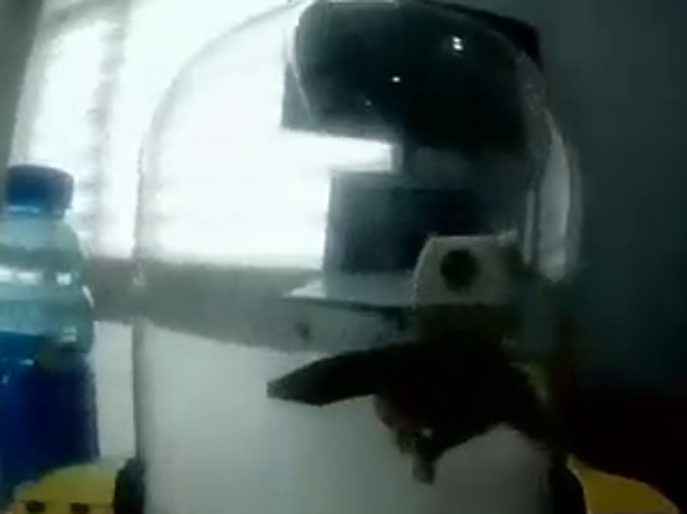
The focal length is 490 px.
point (x=3, y=304) camera range = 18.4 cm
foreground pick, point (x=619, y=168) vs point (x=81, y=437) = point (x=81, y=437)
point (x=141, y=79) distance to camera = 161.7 cm
viewer distance to point (x=584, y=37) = 105.9 cm
distance from point (x=584, y=37) to point (x=81, y=437) = 131.6 cm
estimated depth of point (x=120, y=379) = 65.8 cm
